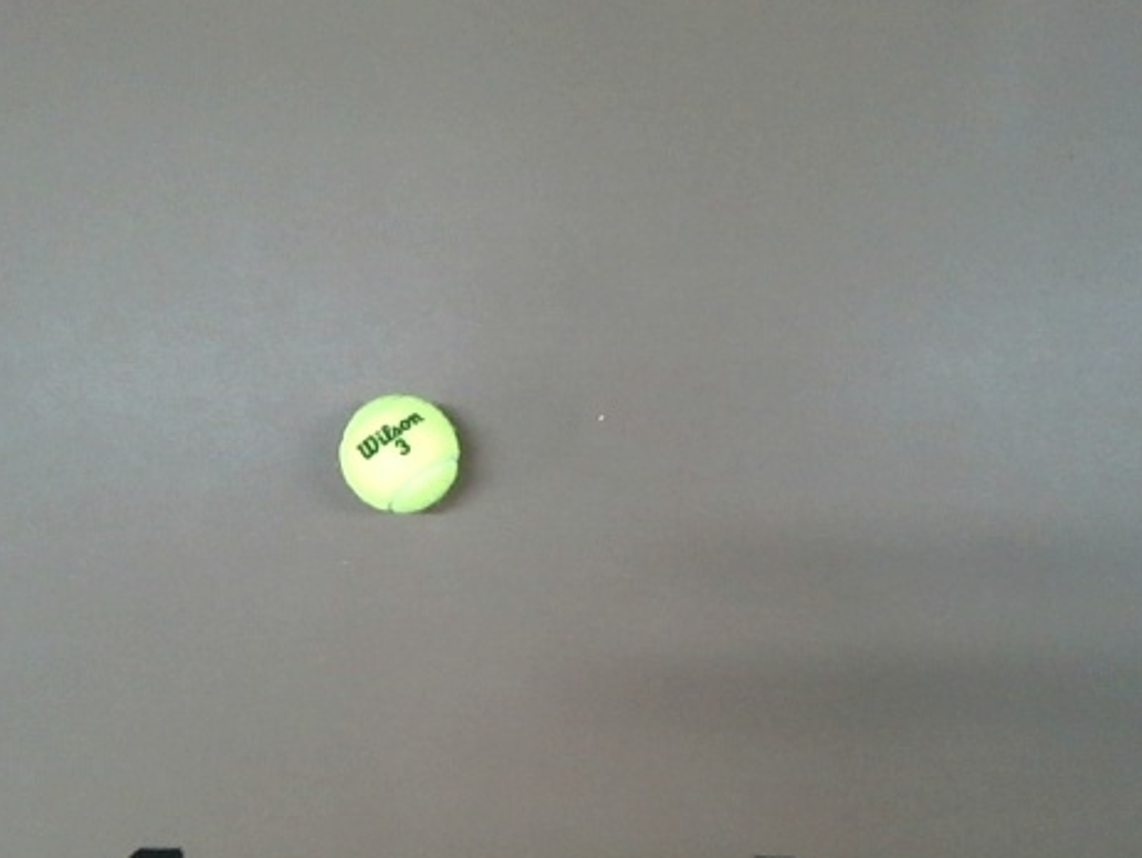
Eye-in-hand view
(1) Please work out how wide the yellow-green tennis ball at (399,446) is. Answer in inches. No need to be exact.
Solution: Around 3 inches
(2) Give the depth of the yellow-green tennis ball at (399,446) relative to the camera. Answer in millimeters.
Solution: Around 533 millimeters
